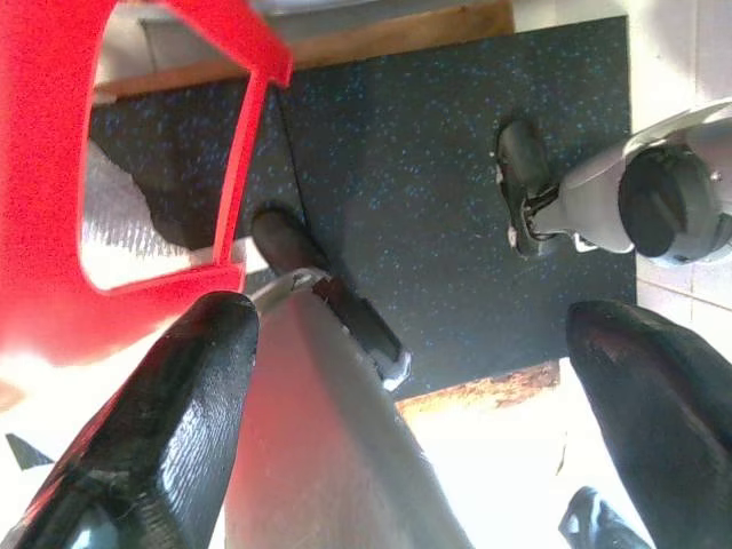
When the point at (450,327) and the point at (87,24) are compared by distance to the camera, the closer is the point at (87,24).
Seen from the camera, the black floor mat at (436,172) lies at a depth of 25.3 in.
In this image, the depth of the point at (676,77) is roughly 23.9 in.
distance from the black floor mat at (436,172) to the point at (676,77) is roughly 13.2 in
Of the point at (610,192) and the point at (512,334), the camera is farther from the point at (512,334).
